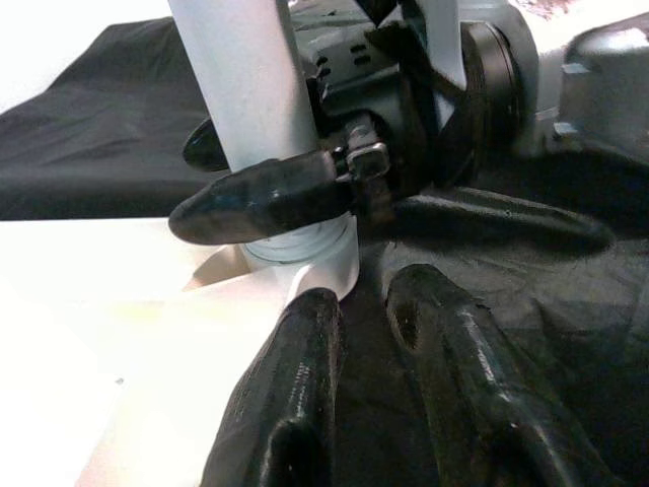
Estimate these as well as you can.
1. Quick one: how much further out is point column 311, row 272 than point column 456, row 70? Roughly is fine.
5 cm
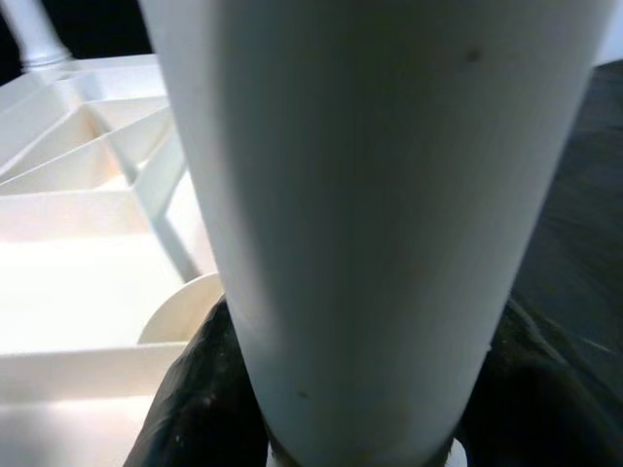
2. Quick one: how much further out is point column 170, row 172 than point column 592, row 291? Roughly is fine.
8 cm
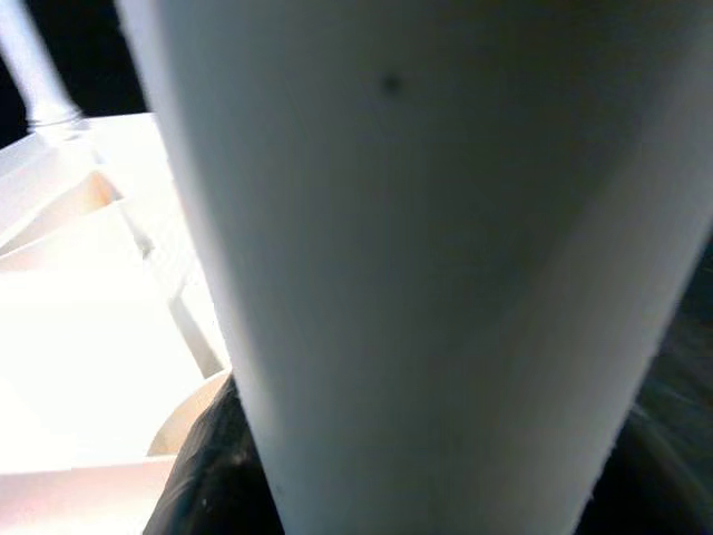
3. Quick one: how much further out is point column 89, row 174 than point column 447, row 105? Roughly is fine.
35 cm
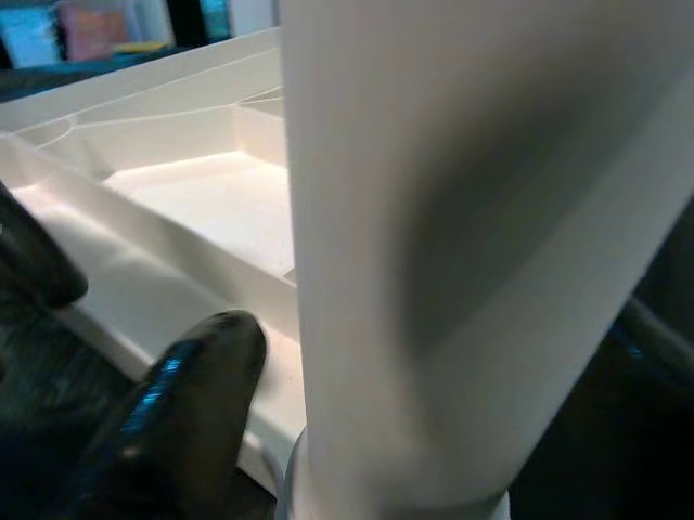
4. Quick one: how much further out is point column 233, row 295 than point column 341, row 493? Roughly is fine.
9 cm
